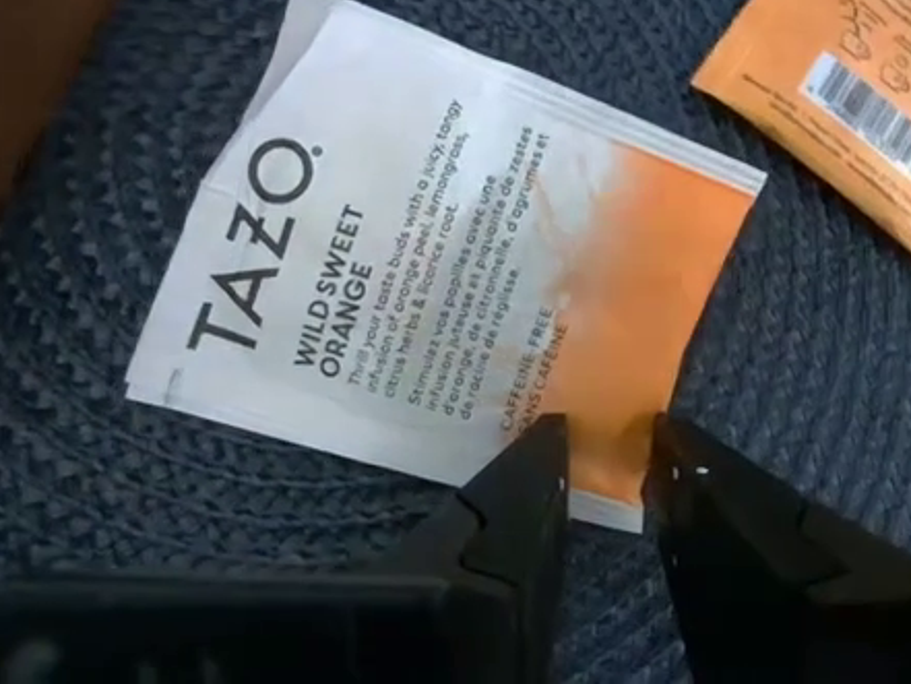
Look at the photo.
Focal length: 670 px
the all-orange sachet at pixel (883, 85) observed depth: 146 mm
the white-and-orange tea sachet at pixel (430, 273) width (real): 89 mm
